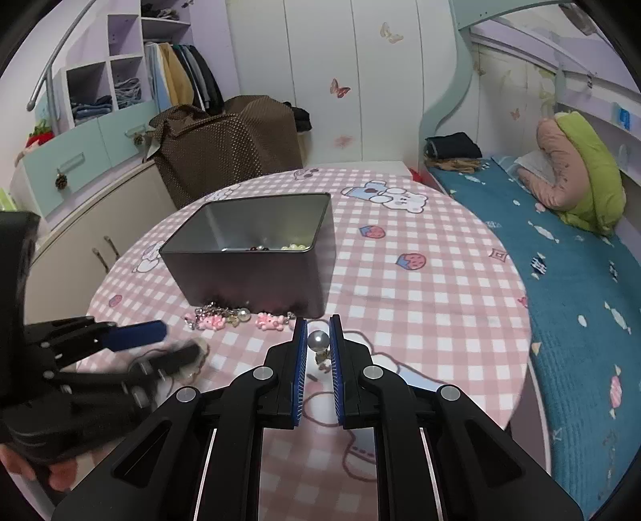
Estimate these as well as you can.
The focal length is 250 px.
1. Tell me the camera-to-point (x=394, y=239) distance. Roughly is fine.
Approx. 273 millimeters.
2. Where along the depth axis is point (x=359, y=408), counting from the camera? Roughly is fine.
Approx. 66 millimeters.
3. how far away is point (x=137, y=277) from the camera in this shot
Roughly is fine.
Approx. 279 millimeters.
